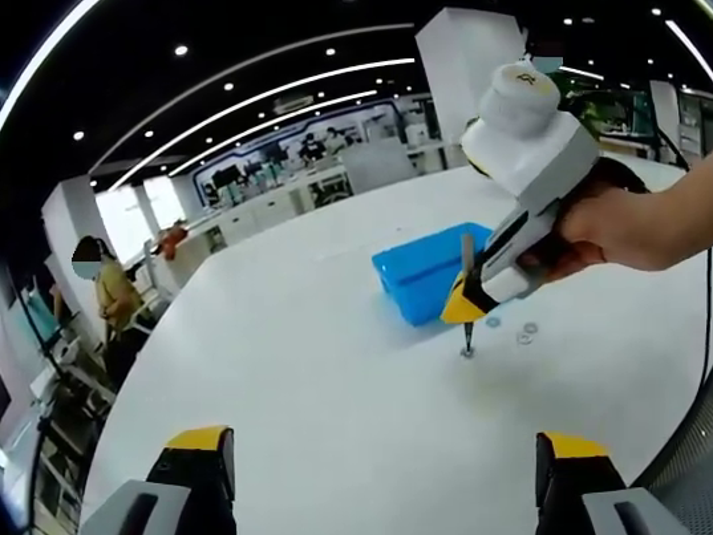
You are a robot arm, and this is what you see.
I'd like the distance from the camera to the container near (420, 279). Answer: approx. 39.4 cm
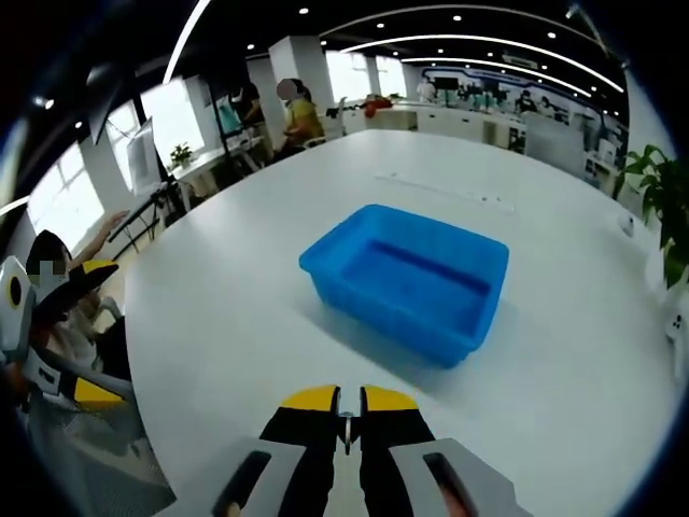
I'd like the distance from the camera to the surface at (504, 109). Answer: approx. 285.2 cm
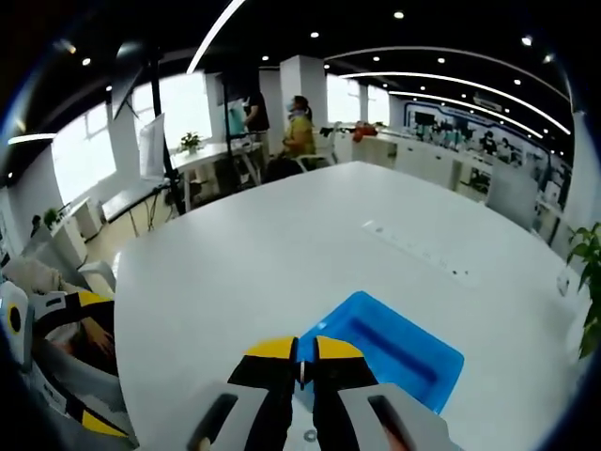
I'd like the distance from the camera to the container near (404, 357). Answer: approx. 19.7 cm
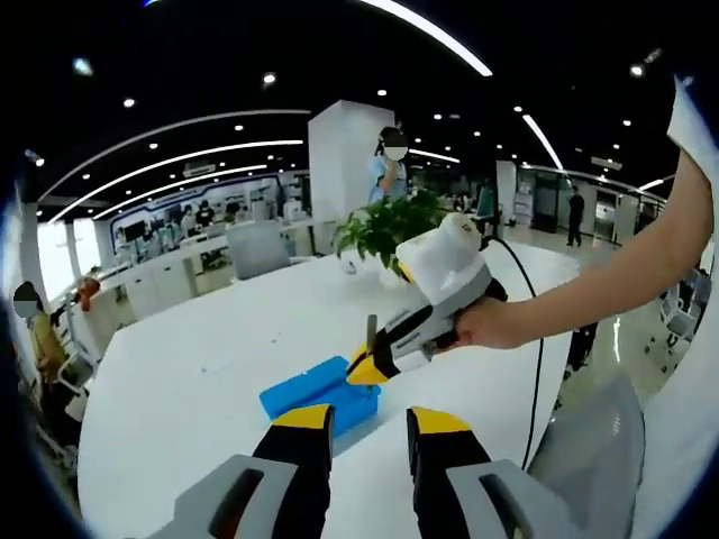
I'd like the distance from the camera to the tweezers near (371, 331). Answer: approx. 26.9 cm
